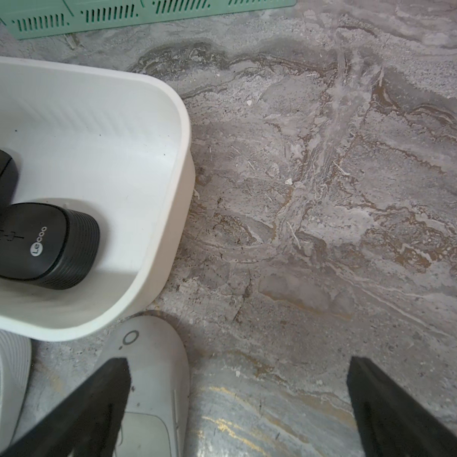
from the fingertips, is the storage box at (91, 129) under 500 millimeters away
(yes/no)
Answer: Yes.
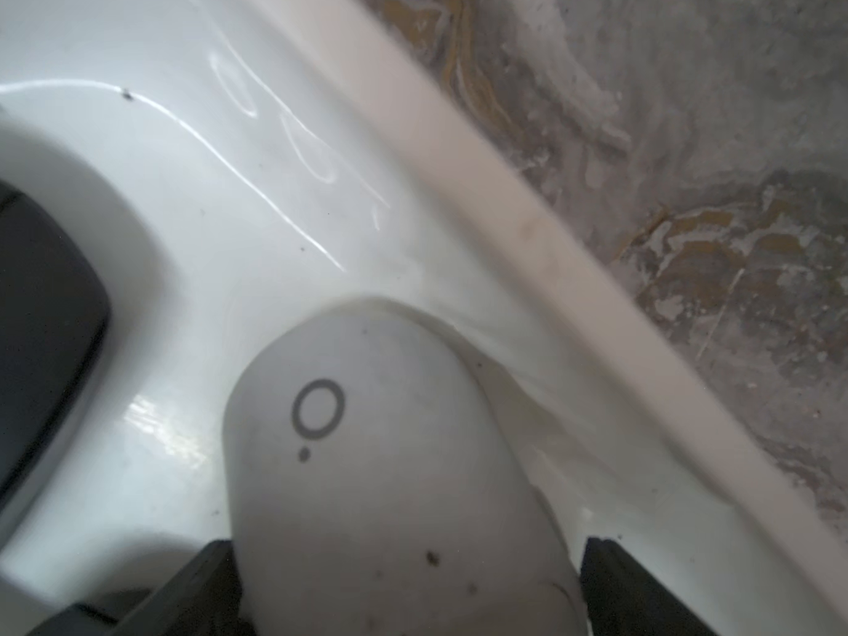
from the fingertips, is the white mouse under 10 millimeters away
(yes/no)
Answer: No.
